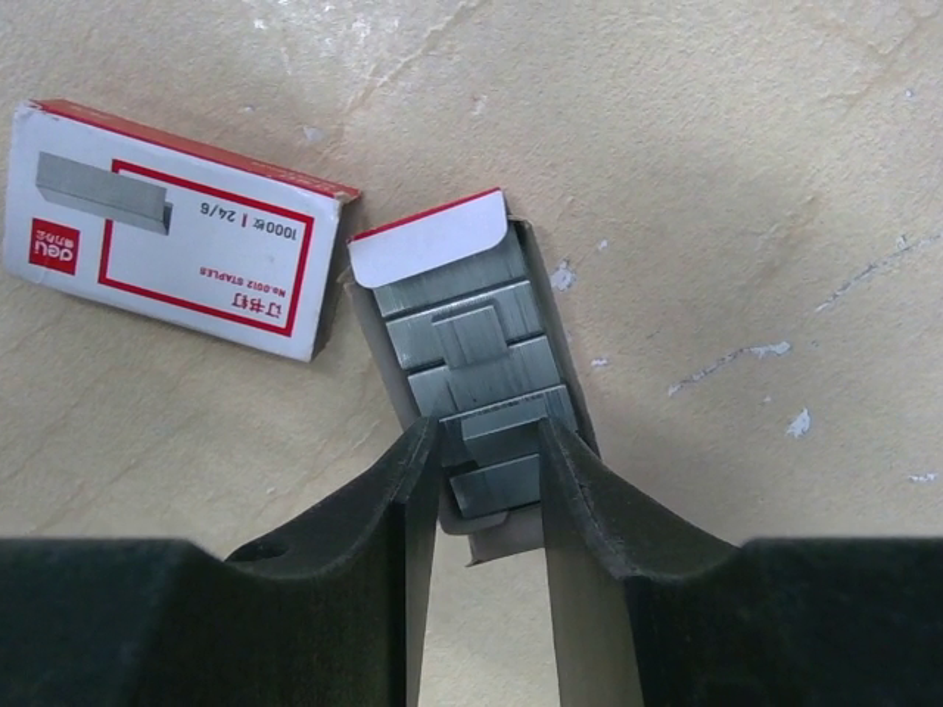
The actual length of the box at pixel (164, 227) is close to 2.7 in.
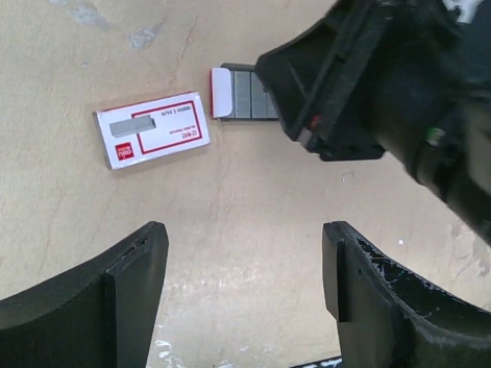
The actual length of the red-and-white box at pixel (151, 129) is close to 2.7 in.
